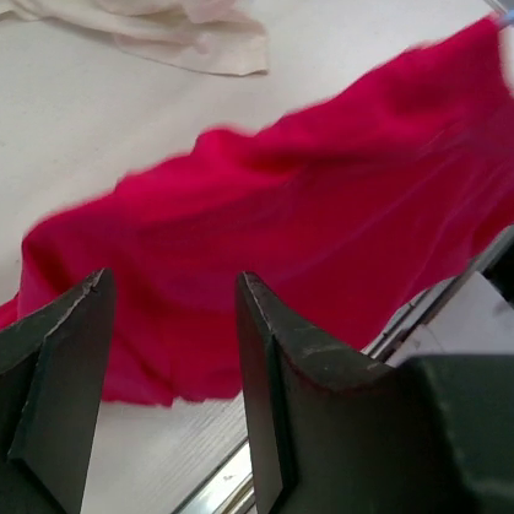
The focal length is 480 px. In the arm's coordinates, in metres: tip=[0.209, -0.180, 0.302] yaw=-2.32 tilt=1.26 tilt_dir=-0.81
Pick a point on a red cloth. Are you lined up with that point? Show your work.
Red cloth: at (364, 199)
Going straight down, the gripper lands at: (126, 364)
Error right in the image ~ 0.071 m
Error up in the image ~ 0.036 m
Image right, in the arm's axes = (cos(yaw), sin(yaw)) = (cos(-2.32), sin(-2.32)) = (-0.681, -0.732)
Image up, in the arm's axes = (-sin(yaw), cos(yaw)) = (0.732, -0.681)
Move = error right * image right + error up * image up = 0.071 * (-0.681, -0.732) + 0.036 * (0.732, -0.681) = (-0.022, -0.076) m
Goal = tip + move = (0.209, -0.180) + (-0.022, -0.076) = (0.187, -0.256) m
Length of the move = sqrt((-0.022)**2 + (-0.076)**2) = 0.079 m
Lined up (within 0.02 m)? 0.079 >= 0.02, so no
